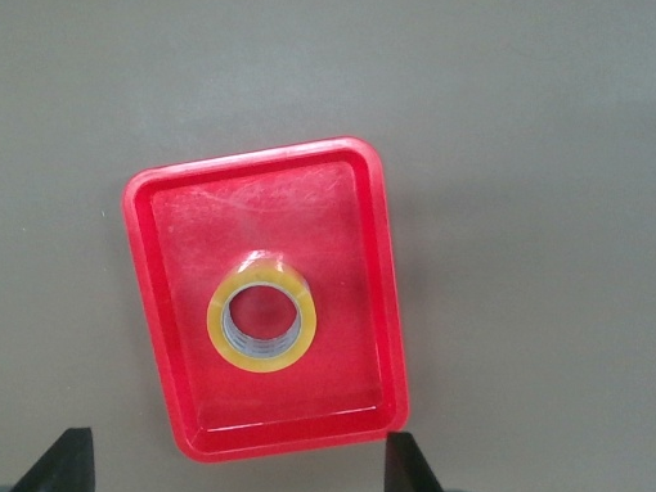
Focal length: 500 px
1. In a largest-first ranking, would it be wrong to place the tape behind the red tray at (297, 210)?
no
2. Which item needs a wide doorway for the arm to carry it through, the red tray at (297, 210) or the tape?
the red tray
